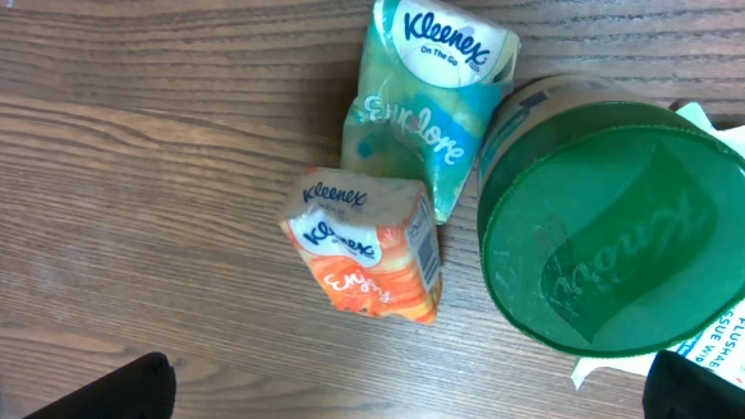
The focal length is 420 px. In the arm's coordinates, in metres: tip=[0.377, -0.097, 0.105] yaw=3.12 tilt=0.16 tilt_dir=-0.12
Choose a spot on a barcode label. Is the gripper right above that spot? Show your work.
Barcode label: pixel (422, 235)
Where the gripper would land: (424, 243)
Gap right in the image: about -0.001 m
Gap up in the image: about 0.002 m
Image right, in the arm's axes = (cos(yaw), sin(yaw)) = (cos(3.12), sin(3.12)) = (-1.000, 0.022)
Image up, in the arm's axes = (-sin(yaw), cos(yaw)) = (-0.022, -1.000)
Move = gap right * image right + gap up * image up = -0.001 * (-1.000, 0.022) + 0.002 * (-0.022, -1.000) = (0.001, -0.002) m
New position = tip + move = (0.377, -0.097) + (0.001, -0.002) = (0.378, -0.099) m
Distance to move = sqrt(0.001^2 + (-0.002)^2) = 0.002 m
Lined up (within 0.02 m)? 0.002 < 0.02, so yes
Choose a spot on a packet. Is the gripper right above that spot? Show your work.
Packet: pixel (438, 61)
Where the gripper would land: (424, 243)
Gap right in the image: about 0.002 m
Gap up in the image: about 0.064 m
Image right, in the arm's axes = (cos(yaw), sin(yaw)) = (cos(3.12), sin(3.12)) = (-1.000, 0.022)
Image up, in the arm's axes = (-sin(yaw), cos(yaw)) = (-0.022, -1.000)
Move = gap right * image right + gap up * image up = 0.002 * (-1.000, 0.022) + 0.064 * (-0.022, -1.000) = (-0.003, -0.064) m
New position = tip + move = (0.377, -0.097) + (-0.003, -0.064) = (0.374, -0.161) m
Distance to move = sqrt((-0.003)^2 + (-0.064)^2) = 0.064 m
Lined up (within 0.02 m)? 0.064 >= 0.02, so no
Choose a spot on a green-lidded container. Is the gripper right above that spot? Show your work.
Green-lidded container: pixel (626, 208)
Where the gripper would land: (424, 243)
Gap right in the image: about 0.050 m
Gap up in the image: about 0.036 m
Image right, in the arm's axes = (cos(yaw), sin(yaw)) = (cos(3.12), sin(3.12)) = (-1.000, 0.022)
Image up, in the arm's axes = (-sin(yaw), cos(yaw)) = (-0.022, -1.000)
Move = gap right * image right + gap up * image up = 0.050 * (-1.000, 0.022) + 0.036 * (-0.022, -1.000) = (-0.051, -0.035) m
New position = tip + move = (0.377, -0.097) + (-0.051, -0.035) = (0.326, -0.132) m
Distance to move = sqrt((-0.051)^2 + (-0.035)^2) = 0.062 m
Lined up (within 0.02 m)? 0.062 >= 0.02, so no
